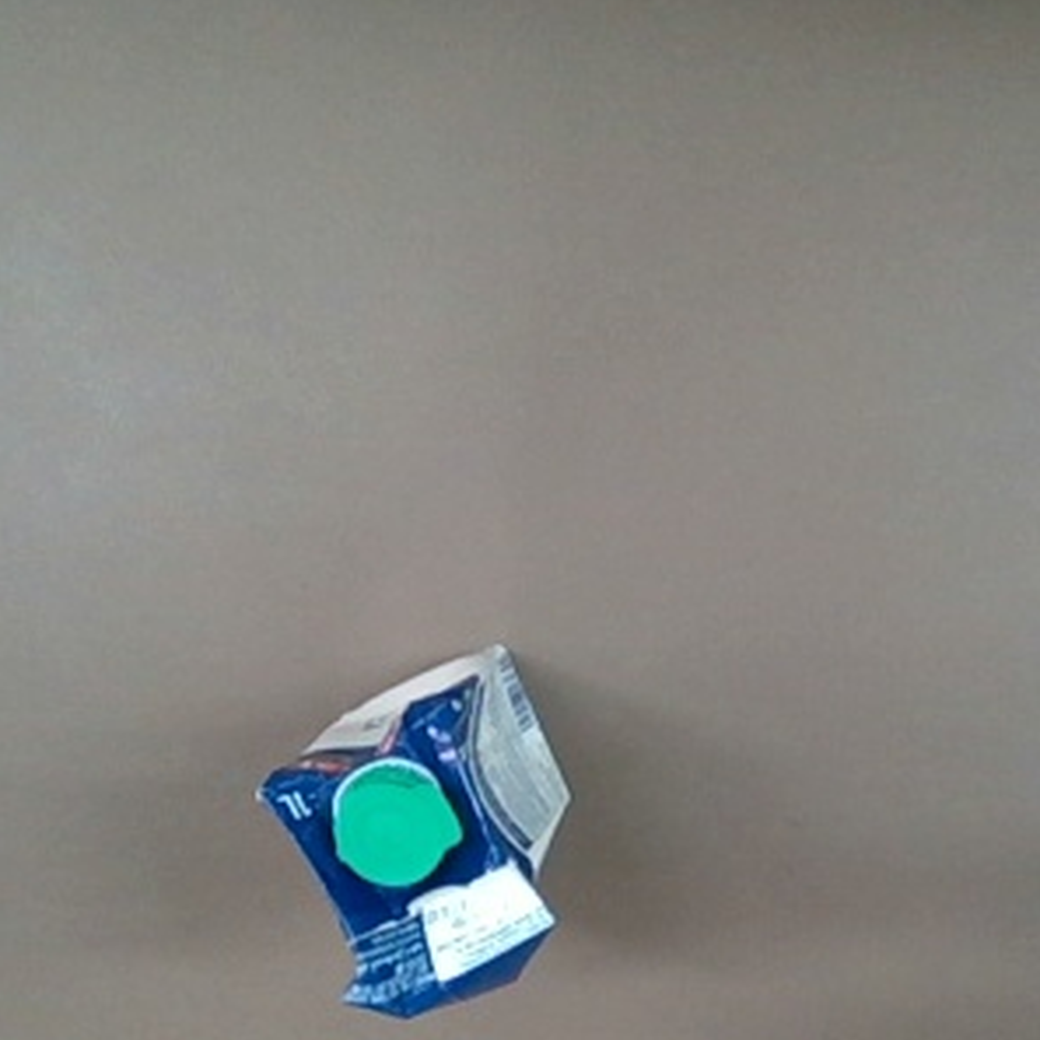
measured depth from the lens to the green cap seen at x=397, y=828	390 millimetres
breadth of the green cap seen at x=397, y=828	36 millimetres
